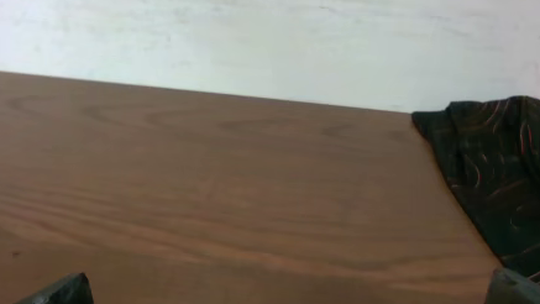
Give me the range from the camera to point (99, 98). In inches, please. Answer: 23.1 inches
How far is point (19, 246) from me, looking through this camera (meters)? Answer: 0.330 meters
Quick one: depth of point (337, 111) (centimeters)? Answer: 58.0 centimeters
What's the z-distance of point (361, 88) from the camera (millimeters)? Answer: 568 millimeters
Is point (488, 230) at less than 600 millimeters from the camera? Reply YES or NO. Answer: YES
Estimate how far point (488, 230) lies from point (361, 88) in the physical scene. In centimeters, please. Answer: 27.6 centimeters
